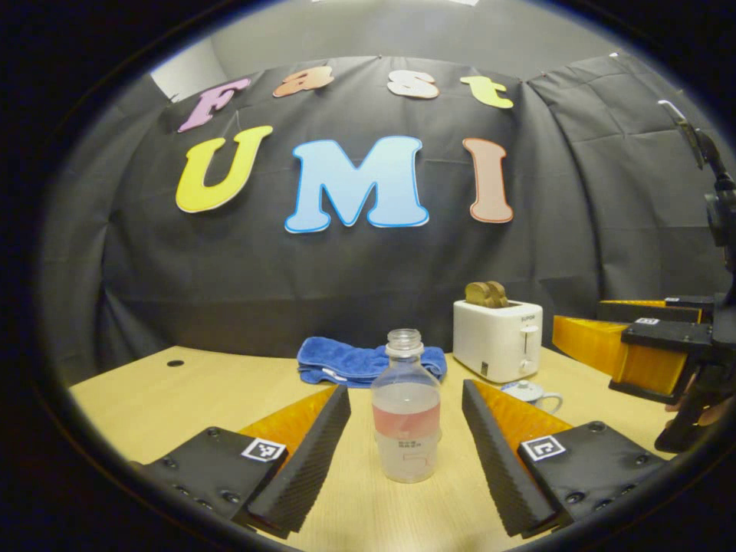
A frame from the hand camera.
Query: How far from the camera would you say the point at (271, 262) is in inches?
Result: approximately 25.2 inches
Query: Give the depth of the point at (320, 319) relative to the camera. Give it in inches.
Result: approximately 24.4 inches
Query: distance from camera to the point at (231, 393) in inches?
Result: approximately 16.1 inches
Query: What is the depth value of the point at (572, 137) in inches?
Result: approximately 20.3 inches
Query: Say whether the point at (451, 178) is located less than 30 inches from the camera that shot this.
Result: yes
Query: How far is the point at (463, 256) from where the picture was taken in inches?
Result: approximately 23.7 inches
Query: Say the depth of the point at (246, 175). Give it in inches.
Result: approximately 25.4 inches
